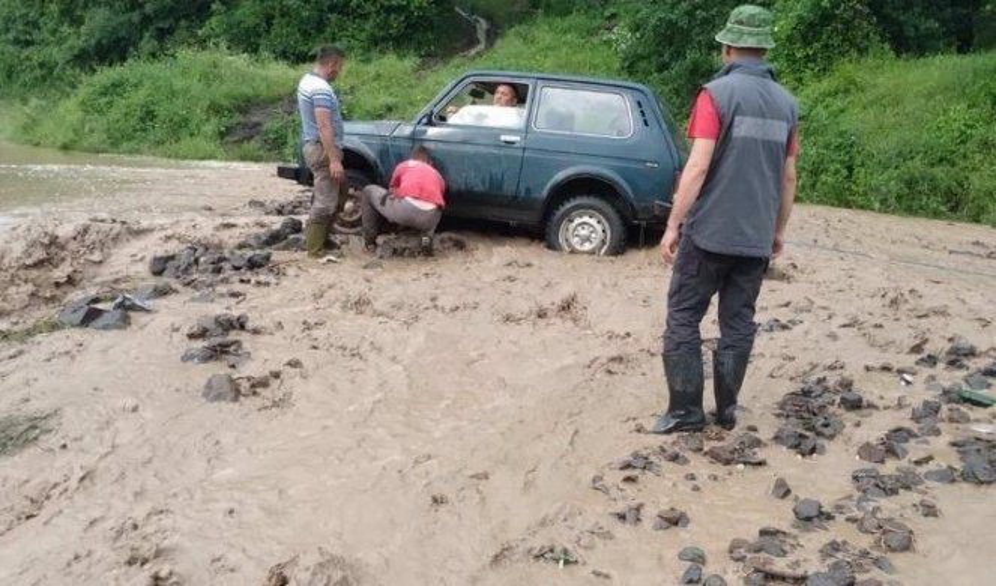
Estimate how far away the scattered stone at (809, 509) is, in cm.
435.9
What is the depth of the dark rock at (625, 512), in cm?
438.7
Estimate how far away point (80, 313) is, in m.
6.920
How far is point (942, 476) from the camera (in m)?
4.734
